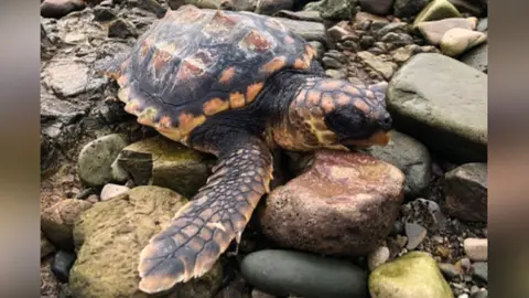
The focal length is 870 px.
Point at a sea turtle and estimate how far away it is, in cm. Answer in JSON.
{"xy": [233, 119], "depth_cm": 85.3}
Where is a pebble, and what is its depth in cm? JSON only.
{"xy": [99, 159], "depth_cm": 86.0}
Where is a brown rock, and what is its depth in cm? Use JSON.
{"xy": [335, 204], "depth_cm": 72.3}
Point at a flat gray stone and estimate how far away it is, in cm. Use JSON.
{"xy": [441, 105], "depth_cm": 84.3}
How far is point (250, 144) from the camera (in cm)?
83.2
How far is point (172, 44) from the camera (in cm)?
88.0
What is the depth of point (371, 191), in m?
0.737
